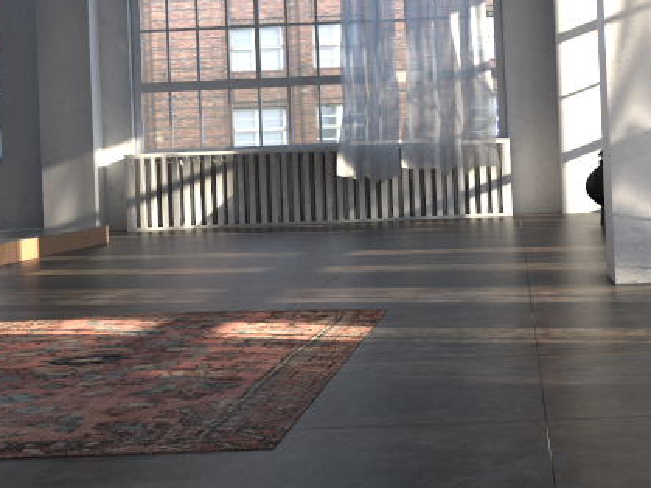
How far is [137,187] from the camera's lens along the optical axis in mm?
16127

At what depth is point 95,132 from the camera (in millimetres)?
15884

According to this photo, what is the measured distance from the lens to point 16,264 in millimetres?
10639

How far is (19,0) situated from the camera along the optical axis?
53.1ft

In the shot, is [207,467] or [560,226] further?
[560,226]

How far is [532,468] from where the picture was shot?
285cm

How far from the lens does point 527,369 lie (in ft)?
13.7

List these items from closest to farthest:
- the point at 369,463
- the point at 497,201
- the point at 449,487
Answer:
the point at 449,487 → the point at 369,463 → the point at 497,201

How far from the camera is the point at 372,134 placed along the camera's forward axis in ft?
49.9

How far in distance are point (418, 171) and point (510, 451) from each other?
12.4 metres

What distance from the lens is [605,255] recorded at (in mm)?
8586

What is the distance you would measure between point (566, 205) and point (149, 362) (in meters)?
10.9

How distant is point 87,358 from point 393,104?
1057 cm

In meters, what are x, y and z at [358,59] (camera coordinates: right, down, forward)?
(0.37, -2.08, 15.55)

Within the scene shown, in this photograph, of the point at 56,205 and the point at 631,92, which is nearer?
the point at 631,92

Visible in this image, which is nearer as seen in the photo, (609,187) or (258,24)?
(609,187)

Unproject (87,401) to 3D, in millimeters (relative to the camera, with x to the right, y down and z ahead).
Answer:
(-660, 439, 4016)

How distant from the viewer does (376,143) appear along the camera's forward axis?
1513 centimetres

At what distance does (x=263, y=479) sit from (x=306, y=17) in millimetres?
13162

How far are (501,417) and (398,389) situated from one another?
565 millimetres

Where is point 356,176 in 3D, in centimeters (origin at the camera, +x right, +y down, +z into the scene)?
(34, -73, 1493)

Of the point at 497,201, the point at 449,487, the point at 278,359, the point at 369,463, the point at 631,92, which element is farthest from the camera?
the point at 497,201

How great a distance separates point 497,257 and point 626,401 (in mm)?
5421
